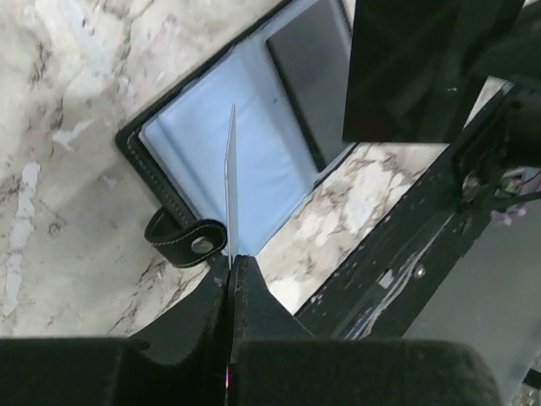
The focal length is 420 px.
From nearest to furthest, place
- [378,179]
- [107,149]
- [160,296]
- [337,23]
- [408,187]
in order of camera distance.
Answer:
[107,149]
[160,296]
[337,23]
[378,179]
[408,187]

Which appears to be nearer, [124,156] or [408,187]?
[124,156]

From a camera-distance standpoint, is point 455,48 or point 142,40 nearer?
point 455,48

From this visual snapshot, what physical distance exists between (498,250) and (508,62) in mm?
403

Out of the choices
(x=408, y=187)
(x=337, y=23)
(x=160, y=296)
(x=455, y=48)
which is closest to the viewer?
(x=455, y=48)

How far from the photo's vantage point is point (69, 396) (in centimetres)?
3.0

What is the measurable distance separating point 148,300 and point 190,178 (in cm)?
6.5

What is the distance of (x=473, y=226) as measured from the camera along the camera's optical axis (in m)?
0.436

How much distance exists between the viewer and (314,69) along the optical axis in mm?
236

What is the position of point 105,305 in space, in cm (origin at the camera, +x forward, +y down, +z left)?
(19.4, 4.8, 7.7)

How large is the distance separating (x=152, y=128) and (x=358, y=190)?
166mm

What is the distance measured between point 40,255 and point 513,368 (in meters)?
0.698

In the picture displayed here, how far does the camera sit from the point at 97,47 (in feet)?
0.558

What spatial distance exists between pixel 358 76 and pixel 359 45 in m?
0.013

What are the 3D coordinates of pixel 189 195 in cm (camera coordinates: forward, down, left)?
(20.3, -0.3, 3.9)

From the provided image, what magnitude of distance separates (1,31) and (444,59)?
0.161 meters

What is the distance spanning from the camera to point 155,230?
19.7cm

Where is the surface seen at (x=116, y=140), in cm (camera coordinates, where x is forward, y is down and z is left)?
(18.1, -2.7, 6.7)

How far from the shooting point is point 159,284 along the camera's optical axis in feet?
0.691

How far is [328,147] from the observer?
10.13 inches

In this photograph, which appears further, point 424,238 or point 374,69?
point 424,238

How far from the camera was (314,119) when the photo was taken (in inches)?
9.63

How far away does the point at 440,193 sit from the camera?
15.08 inches
